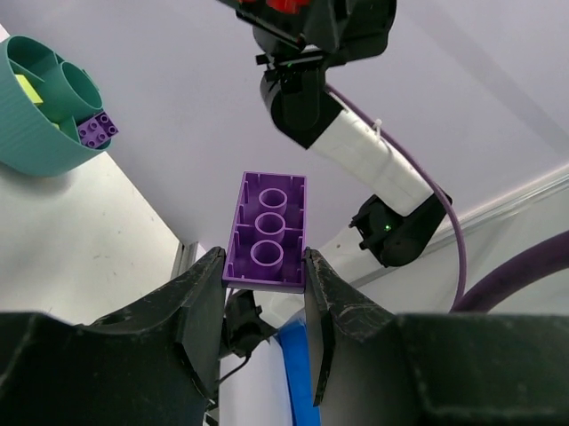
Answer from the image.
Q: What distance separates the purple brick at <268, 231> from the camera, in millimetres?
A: 160
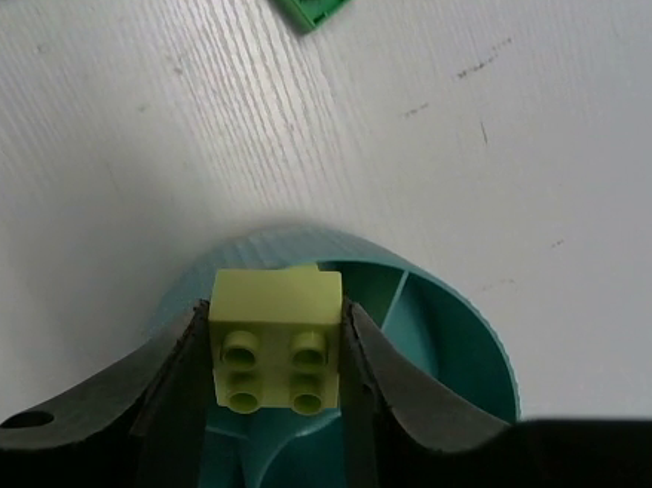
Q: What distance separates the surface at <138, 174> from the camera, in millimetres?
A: 262
